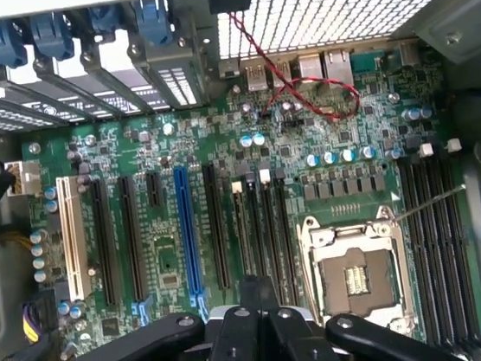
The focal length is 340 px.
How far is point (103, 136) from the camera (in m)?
0.25
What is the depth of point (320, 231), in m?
0.25
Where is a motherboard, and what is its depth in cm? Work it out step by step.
Pixel: (161, 207)
Opposite edges: (33, 261), (453, 188)
Span in the image = sqrt((453 - 33)^2 + (261 - 188)^2) = 426 px
Actual span ≈ 30.7 cm
Distance = focal length * actual span / span in the image = 340 * 30.7 / 426 = 24.5 cm
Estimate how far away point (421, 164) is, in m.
0.25
